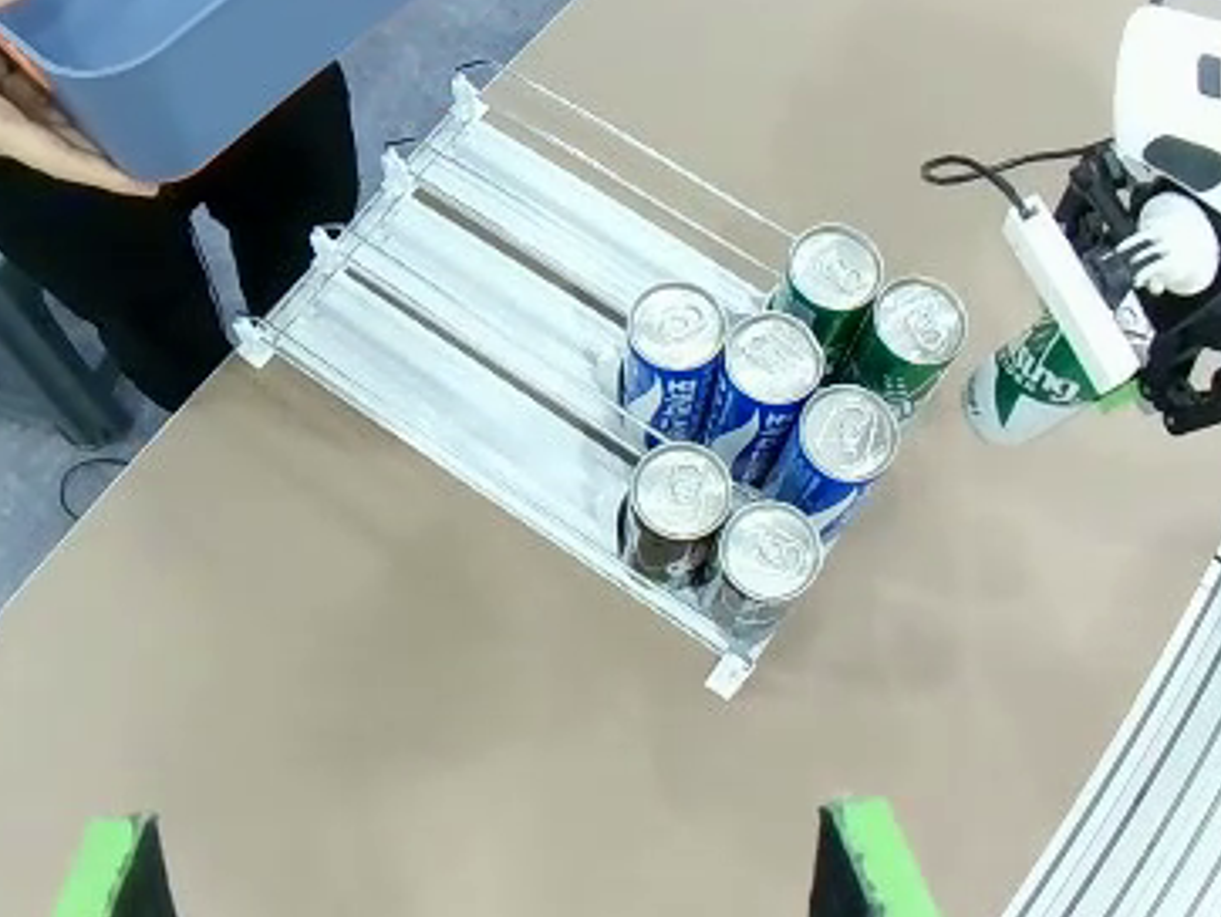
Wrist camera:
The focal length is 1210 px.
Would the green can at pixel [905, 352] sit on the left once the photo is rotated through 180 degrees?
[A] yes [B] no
A
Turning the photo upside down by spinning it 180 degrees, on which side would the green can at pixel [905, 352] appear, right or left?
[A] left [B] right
A
